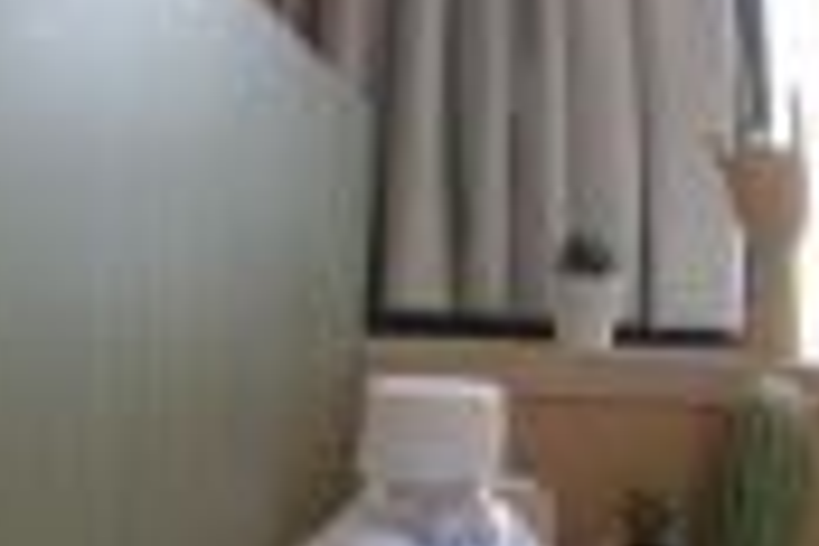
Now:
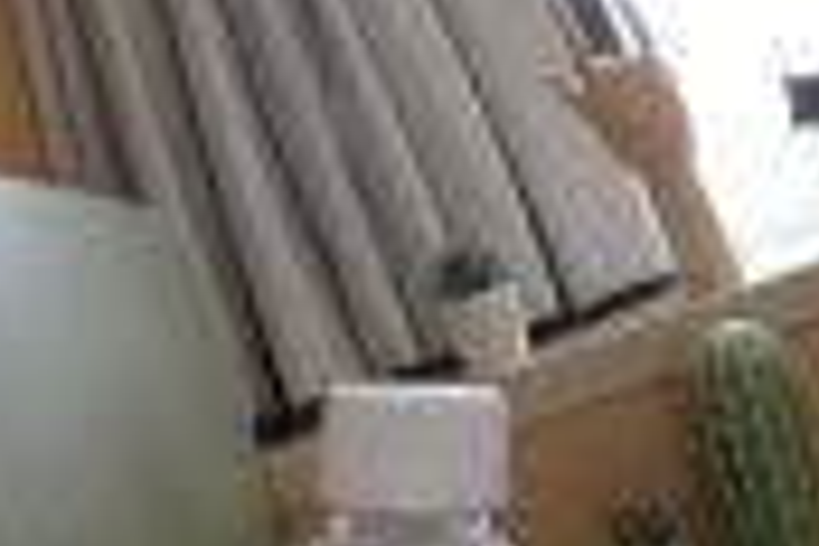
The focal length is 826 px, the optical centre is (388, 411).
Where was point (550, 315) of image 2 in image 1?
[629, 324]
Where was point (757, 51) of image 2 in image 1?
out of view
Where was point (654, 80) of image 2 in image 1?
[792, 170]
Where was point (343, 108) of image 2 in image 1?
[524, 80]
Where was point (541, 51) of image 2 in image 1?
[710, 106]
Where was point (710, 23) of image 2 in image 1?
out of view
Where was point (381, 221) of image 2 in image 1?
[518, 186]
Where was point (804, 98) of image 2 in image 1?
out of view
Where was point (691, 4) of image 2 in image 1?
out of view
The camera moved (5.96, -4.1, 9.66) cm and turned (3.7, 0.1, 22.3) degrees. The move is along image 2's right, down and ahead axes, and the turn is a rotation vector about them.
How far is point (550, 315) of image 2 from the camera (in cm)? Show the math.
In image 1: (629, 324)
Lens distortion: small
Corrected for the turn = (629, 324) rotated by (-3.7, -0.1, -22.3) degrees = (585, 293)
Disparity in x = 585 − 550 = 35 px
Pixels from centre = 585 − 388 = 197 px
Depth = (focal length × move right − pixels from centre × move ahead) ÷ disparity = (826 × 5.96 − 197 × 9.66) ÷ 35 = (4922.96 − 1903.02) ÷ 35 = 3019.94 ÷ 35 = 86.3 cm
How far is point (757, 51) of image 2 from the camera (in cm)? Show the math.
In image 1: out of view, so can't triangulate
Depth by eye ≈ 106.3 cm
